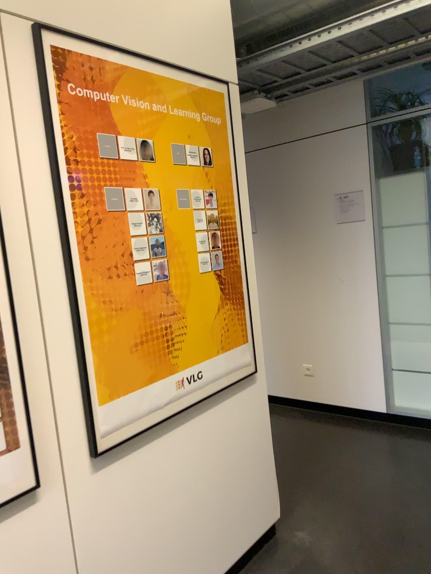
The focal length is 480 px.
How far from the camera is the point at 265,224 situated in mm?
3908

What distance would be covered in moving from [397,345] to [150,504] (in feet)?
7.93

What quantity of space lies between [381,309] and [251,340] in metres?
1.66

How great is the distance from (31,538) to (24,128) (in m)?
1.15

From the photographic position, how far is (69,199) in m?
1.42

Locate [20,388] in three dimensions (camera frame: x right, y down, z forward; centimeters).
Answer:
(-53, 29, 129)

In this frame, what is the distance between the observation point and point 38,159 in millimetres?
1369

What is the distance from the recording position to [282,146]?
12.2 ft

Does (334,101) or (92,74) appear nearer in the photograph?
(92,74)

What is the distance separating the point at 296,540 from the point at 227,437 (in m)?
0.71

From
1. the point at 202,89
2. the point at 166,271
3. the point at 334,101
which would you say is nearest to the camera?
the point at 166,271

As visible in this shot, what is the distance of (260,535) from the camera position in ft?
7.33

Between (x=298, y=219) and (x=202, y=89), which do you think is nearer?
(x=202, y=89)

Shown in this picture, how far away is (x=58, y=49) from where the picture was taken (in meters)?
1.41

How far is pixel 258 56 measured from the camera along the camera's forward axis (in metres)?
2.38

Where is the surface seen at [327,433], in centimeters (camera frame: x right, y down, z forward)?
(82, 110, 345)

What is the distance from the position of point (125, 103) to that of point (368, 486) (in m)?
2.36

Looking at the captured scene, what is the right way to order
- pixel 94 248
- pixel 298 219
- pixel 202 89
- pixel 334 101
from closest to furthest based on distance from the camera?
pixel 94 248, pixel 202 89, pixel 334 101, pixel 298 219

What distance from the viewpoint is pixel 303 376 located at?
12.8 feet

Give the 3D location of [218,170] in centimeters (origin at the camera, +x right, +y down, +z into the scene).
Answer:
(1, -47, 202)

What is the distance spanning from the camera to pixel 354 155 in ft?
11.1

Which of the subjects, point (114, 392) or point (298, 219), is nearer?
point (114, 392)

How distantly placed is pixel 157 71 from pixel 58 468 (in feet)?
4.48
